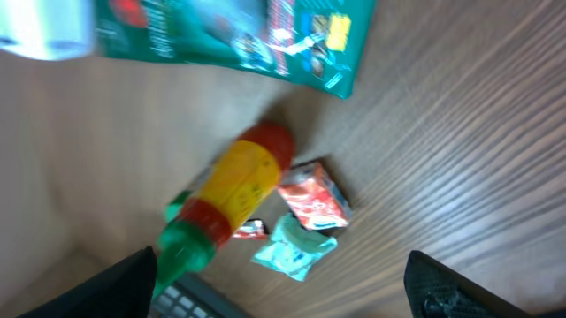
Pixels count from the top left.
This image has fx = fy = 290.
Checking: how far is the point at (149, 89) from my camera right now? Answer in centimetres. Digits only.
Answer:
34.8
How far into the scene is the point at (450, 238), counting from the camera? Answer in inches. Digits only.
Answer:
11.3
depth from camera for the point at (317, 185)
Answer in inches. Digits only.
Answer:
11.1
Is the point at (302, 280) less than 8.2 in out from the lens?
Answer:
nope
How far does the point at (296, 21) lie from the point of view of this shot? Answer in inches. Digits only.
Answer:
8.0
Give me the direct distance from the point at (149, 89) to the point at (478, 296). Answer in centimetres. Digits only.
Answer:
36.8
